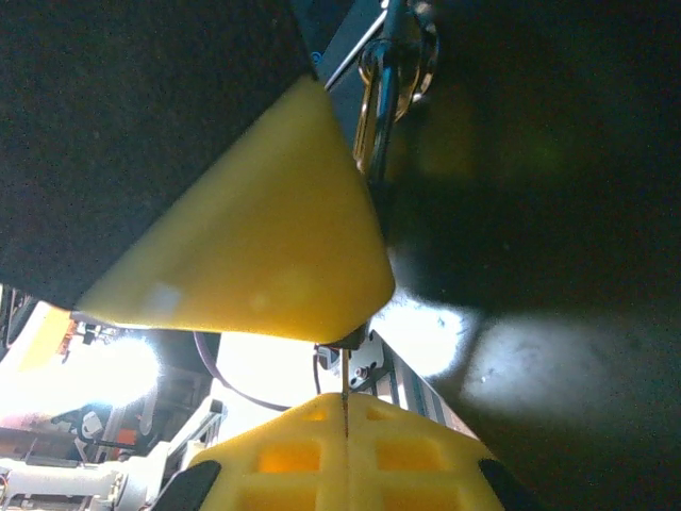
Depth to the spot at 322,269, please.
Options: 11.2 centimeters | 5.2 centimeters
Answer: 5.2 centimeters
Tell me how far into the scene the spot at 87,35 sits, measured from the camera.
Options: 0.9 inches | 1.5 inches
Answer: 1.5 inches
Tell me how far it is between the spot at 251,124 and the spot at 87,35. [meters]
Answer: 0.017 meters.
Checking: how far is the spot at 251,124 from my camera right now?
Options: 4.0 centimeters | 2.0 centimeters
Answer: 4.0 centimeters
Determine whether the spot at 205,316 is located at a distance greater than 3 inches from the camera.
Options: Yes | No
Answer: No
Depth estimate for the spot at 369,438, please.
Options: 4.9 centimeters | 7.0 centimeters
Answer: 7.0 centimeters
